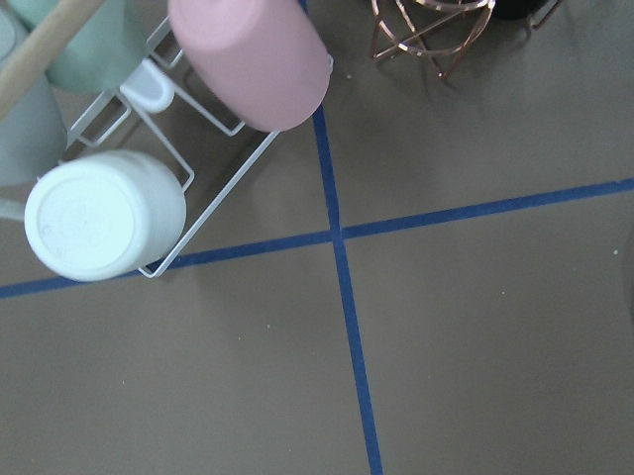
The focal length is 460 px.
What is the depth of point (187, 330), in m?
0.382
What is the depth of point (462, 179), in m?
0.386
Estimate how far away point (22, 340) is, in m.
0.385
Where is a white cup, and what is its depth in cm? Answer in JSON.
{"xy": [104, 215], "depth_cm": 24.7}
